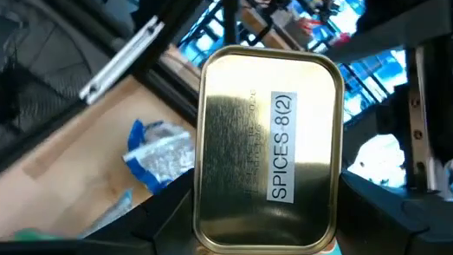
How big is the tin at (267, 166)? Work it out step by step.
Actual span ~ 6.4 cm
Edge pixels: (263, 254), (274, 50)
Apparent span = sqrt((274 - 263)**2 + (254 - 50)**2) = 204 px
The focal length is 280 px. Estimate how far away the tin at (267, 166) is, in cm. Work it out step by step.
Depth = focal length * actual span / apparent span = 280 * 6.4 / 204 = 8.8 cm
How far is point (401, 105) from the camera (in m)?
0.188
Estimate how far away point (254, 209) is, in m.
0.088
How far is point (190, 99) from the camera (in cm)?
52.3
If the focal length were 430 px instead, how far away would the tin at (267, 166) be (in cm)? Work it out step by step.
Depth = focal length * actual span / apparent span = 430 * 6.4 / 204 = 13.5 cm
